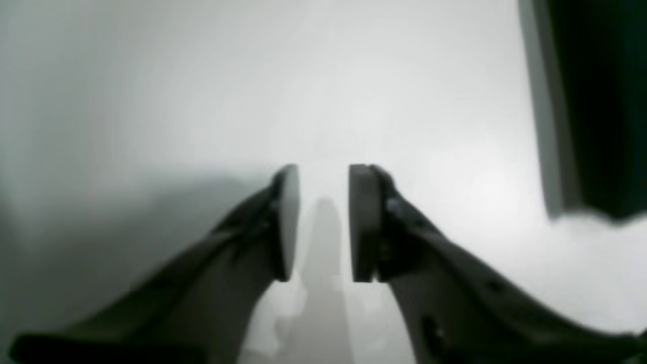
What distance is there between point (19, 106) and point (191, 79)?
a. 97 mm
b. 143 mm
a
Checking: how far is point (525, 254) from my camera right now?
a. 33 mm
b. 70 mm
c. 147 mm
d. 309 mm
c
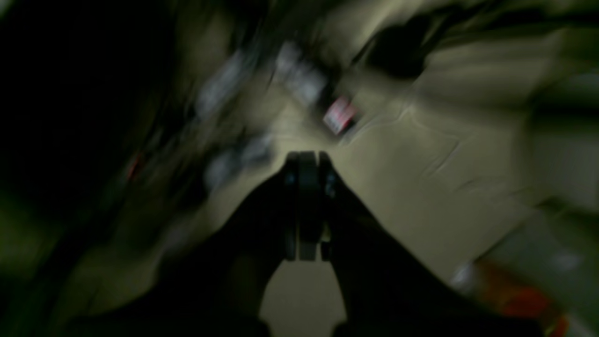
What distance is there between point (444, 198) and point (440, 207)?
11 mm
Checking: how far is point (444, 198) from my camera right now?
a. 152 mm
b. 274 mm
b
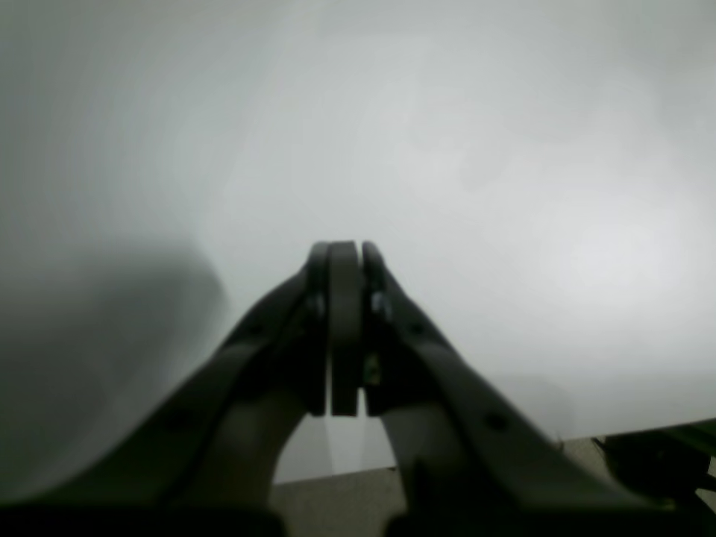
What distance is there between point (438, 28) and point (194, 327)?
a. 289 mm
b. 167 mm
b
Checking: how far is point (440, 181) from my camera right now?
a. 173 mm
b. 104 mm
a
